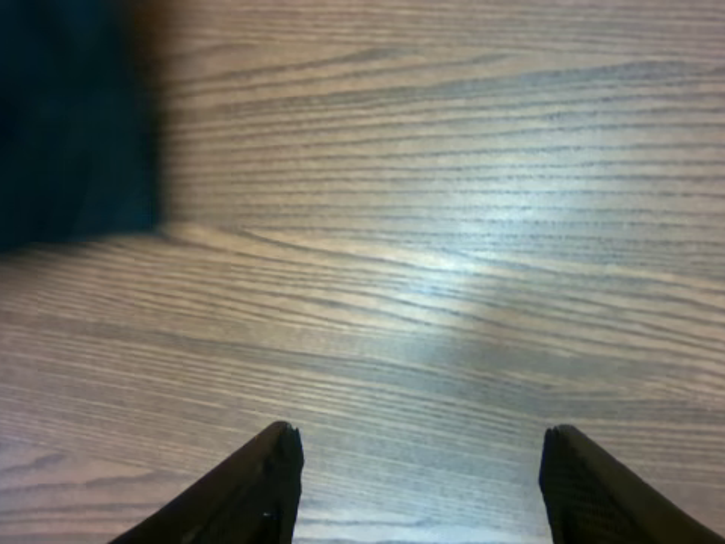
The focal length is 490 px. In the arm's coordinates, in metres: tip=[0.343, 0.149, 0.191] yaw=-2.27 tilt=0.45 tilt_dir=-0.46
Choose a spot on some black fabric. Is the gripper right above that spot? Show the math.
Black fabric: pixel (47, 120)
Spot straight below the gripper: (459, 330)
Gap right in the image ~ -0.283 m
Gap up in the image ~ 0.139 m
Image right, in the arm's axes = (cos(yaw), sin(yaw)) = (cos(-2.27), sin(-2.27)) = (-0.644, -0.765)
Image up, in the arm's axes = (-sin(yaw), cos(yaw)) = (0.765, -0.644)
Move = gap right * image right + gap up * image up = -0.283 * (-0.644, -0.765) + 0.139 * (0.765, -0.644) = (0.289, 0.127) m
New position = tip + move = (0.343, 0.149) + (0.289, 0.127) = (0.632, 0.276) m
Length of the move = sqrt(0.289**2 + 0.127**2) = 0.316 m
Lined up (within 0.02 m)? 0.316 >= 0.02, so no
